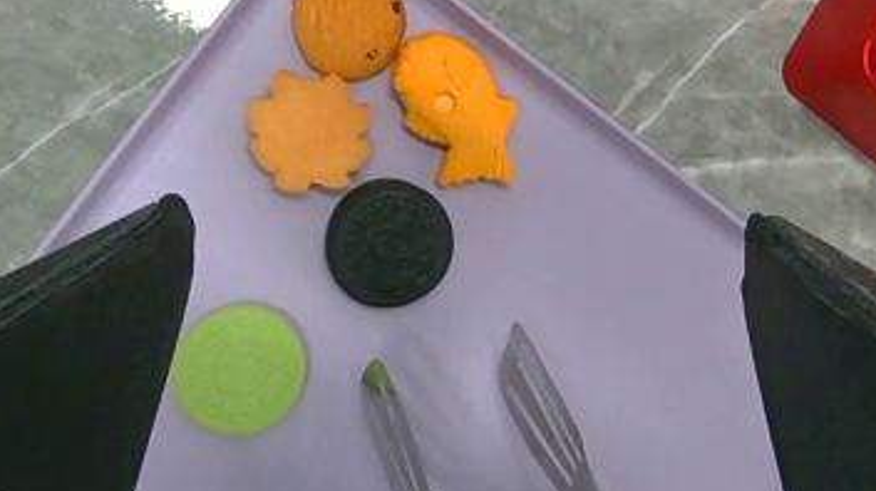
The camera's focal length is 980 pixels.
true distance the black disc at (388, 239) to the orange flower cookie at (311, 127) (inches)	2
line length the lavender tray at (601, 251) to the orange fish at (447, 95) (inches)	4
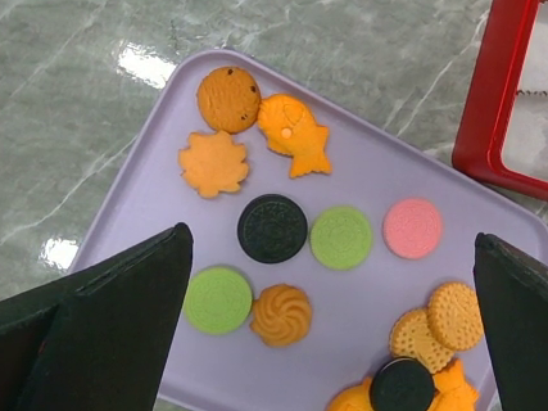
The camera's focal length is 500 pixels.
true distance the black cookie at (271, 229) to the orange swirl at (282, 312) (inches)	2
